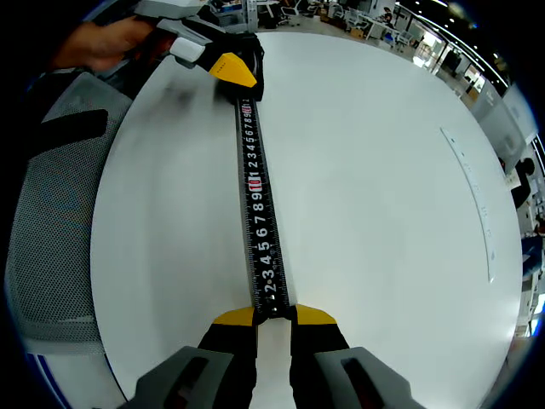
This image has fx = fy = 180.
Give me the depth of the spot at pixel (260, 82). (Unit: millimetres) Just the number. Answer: 167
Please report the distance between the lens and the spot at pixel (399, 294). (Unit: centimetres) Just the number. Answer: 12.6
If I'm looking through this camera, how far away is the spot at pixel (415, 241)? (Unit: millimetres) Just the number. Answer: 140
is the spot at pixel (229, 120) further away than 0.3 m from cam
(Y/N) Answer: N.
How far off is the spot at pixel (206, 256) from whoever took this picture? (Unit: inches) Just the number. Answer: 5.4
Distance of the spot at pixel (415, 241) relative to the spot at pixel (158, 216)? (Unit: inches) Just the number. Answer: 10.0
